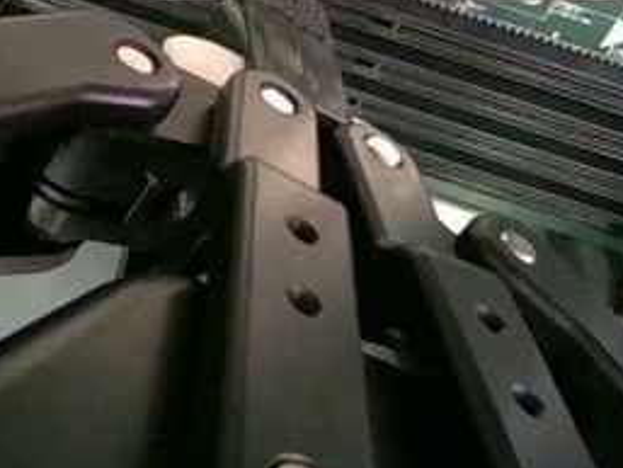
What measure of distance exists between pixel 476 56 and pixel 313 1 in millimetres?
32

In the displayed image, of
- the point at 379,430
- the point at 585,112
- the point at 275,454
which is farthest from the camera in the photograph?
the point at 585,112

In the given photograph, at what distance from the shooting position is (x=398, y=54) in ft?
0.566

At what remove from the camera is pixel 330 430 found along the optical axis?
0.244 ft

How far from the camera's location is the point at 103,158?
0.356ft

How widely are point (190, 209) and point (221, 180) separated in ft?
0.034

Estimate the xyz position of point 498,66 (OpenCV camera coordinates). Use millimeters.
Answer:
(32, -29, 170)

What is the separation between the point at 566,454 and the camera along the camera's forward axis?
88mm

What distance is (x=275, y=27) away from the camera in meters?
0.143

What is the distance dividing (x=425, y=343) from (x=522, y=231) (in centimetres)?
3.8

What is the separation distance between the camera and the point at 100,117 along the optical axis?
0.104 meters

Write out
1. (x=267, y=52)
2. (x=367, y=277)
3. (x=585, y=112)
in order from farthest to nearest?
(x=585, y=112) → (x=267, y=52) → (x=367, y=277)

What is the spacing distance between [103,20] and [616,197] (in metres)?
0.113

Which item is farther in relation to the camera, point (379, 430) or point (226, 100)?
point (226, 100)

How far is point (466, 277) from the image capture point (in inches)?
4.18

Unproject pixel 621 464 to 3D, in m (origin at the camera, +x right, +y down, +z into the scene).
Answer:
(0.031, 0.023, 0.107)

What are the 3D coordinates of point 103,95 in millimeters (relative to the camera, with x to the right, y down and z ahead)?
(-23, -15, 102)

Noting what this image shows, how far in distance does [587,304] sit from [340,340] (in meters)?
0.048

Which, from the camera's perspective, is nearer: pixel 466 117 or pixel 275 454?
pixel 275 454

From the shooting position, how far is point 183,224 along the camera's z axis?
11.0 centimetres

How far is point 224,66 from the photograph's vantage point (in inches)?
5.16

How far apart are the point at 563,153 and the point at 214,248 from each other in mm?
106

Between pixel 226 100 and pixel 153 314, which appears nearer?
pixel 153 314
